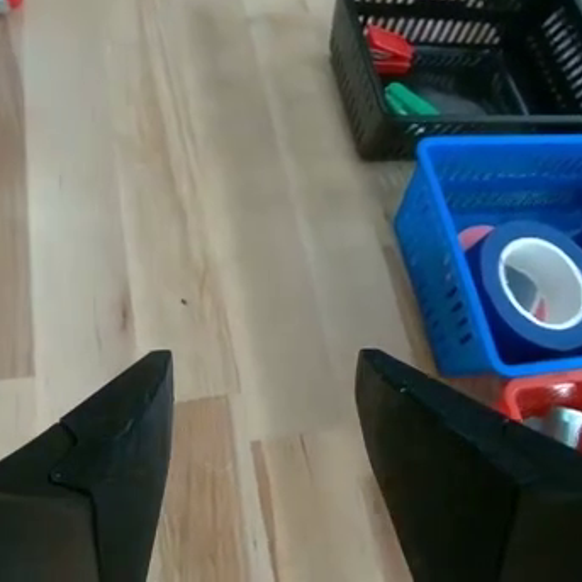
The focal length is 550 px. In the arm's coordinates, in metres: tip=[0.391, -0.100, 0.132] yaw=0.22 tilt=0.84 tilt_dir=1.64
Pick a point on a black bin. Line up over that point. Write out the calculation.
Black bin: at (513, 72)
Going straight down, the gripper lands at: (193, 471)
Error right in the image ≈ 0.205 m
Error up in the image ≈ 0.253 m
Image right, in the arm's axes = (cos(yaw), sin(yaw)) = (cos(0.22), sin(0.22)) = (0.976, 0.218)
Image up, in the arm's axes = (-sin(yaw), cos(yaw)) = (-0.218, 0.976)
Move = error right · image right + error up · image up = 0.205 · (0.976, 0.218) + 0.253 · (-0.218, 0.976) = (0.145, 0.292) m
Goal = tip + move = (0.391, -0.100) + (0.145, 0.292) = (0.536, 0.192) m
Distance to move = √(0.145² + 0.292²) = 0.326 m
Lined up already (within 0.02 m)? 0.326 ≥ 0.02, so no
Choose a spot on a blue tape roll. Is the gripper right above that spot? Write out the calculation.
Blue tape roll: at (533, 268)
Going straight down, the gripper lands at: (193, 471)
Error right in the image ≈ 0.146 m
Error up in the image ≈ 0.082 m
Image right, in the arm's axes = (cos(yaw), sin(yaw)) = (cos(0.22), sin(0.22)) = (0.976, 0.218)
Image up, in the arm's axes = (-sin(yaw), cos(yaw)) = (-0.218, 0.976)
Move = error right · image right + error up · image up = 0.146 · (0.976, 0.218) + 0.082 · (-0.218, 0.976) = (0.125, 0.112) m
Goal = tip + move = (0.391, -0.100) + (0.125, 0.112) = (0.516, 0.012) m
Distance to move = √(0.125² + 0.112²) = 0.168 m
Lined up (within 0.02 m)? 0.168 ≥ 0.02, so no
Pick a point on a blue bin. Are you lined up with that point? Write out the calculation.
Blue bin: at (555, 180)
Going straight down, the gripper lands at: (193, 471)
Error right in the image ≈ 0.192 m
Error up in the image ≈ 0.150 m
Image right, in the arm's axes = (cos(yaw), sin(yaw)) = (cos(0.22), sin(0.22)) = (0.976, 0.218)
Image up, in the arm's axes = (-sin(yaw), cos(yaw)) = (-0.218, 0.976)
Move = error right · image right + error up · image up = 0.192 · (0.976, 0.218) + 0.150 · (-0.218, 0.976) = (0.155, 0.188) m
Goal = tip + move = (0.391, -0.100) + (0.155, 0.188) = (0.546, 0.088) m
Distance to move = √(0.155² + 0.188²) = 0.244 m
Lined up (within 0.02 m)? 0.244 ≥ 0.02, so no
